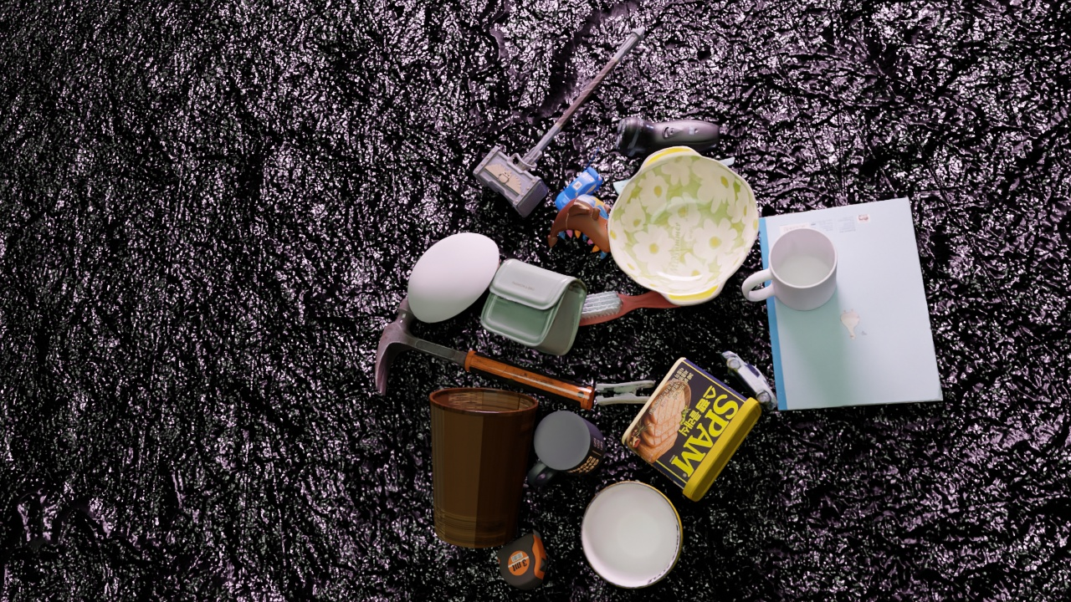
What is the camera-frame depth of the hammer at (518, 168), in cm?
111.0
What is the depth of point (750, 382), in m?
0.91
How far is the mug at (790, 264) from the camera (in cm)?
91.0
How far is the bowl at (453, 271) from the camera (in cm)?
105.3
